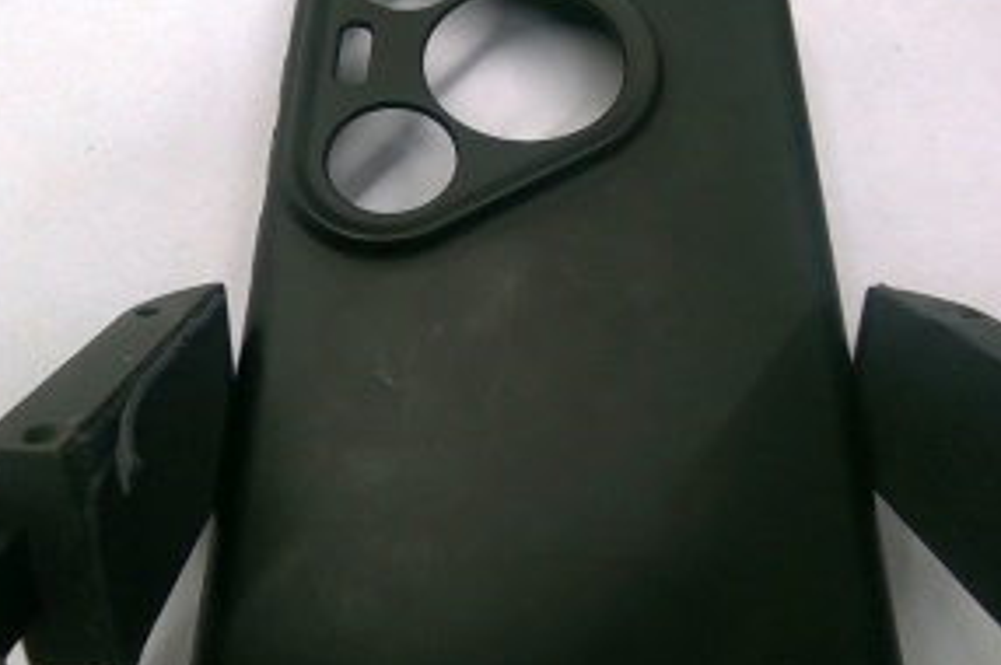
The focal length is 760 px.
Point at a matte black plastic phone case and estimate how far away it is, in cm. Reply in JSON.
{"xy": [547, 502], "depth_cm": 8.0}
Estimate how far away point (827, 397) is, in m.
0.085
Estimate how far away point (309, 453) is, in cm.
8.2
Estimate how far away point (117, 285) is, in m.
0.110
